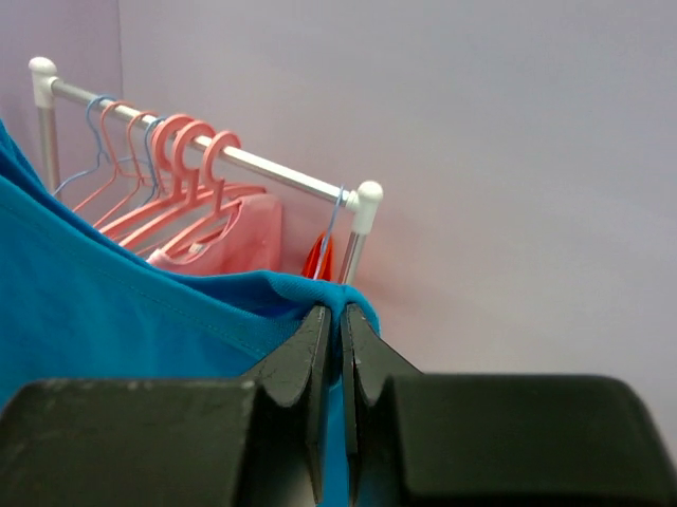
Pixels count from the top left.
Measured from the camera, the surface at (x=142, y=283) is 17.8 centimeters away.
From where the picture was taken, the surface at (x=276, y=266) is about 84.9 centimeters away.
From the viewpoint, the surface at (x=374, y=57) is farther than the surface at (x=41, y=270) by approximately 39.6 centimeters.
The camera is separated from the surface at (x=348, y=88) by 63.6 centimeters.
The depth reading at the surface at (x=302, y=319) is 13.1 centimeters.
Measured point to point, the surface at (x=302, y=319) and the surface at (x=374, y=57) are 56.4 centimeters apart.
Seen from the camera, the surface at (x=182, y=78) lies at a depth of 74.3 centimeters.
